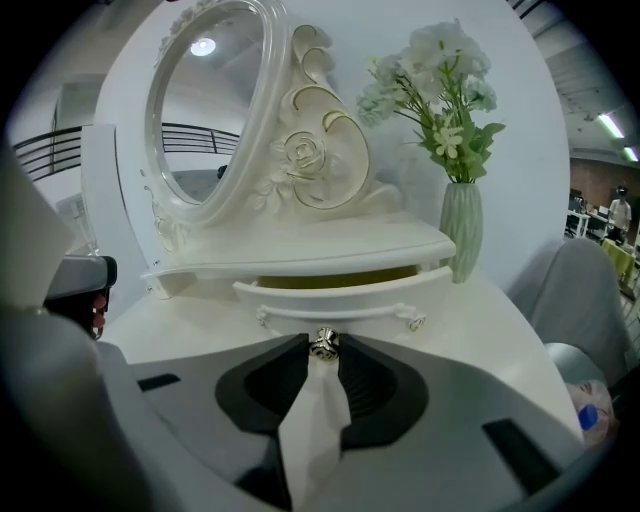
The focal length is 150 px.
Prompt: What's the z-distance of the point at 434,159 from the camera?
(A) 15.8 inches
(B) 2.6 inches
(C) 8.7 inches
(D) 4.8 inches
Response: D

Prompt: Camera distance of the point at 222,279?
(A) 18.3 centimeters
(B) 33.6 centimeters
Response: B

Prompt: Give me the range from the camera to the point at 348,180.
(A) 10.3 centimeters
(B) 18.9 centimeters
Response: B

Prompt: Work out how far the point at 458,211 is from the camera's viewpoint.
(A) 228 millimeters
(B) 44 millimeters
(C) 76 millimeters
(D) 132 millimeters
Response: D

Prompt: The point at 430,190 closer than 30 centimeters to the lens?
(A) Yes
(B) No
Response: A

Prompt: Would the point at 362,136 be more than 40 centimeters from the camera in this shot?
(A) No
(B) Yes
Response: A

